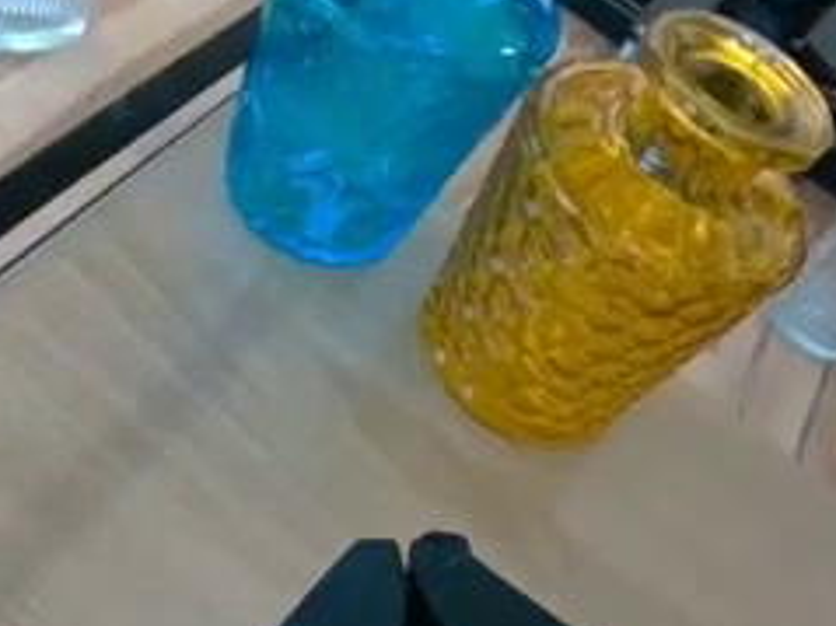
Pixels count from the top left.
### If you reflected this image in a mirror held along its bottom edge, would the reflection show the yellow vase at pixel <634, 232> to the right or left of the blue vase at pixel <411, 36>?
Right.

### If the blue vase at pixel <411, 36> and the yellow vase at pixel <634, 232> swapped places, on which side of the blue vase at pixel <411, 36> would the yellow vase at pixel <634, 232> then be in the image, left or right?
Left.

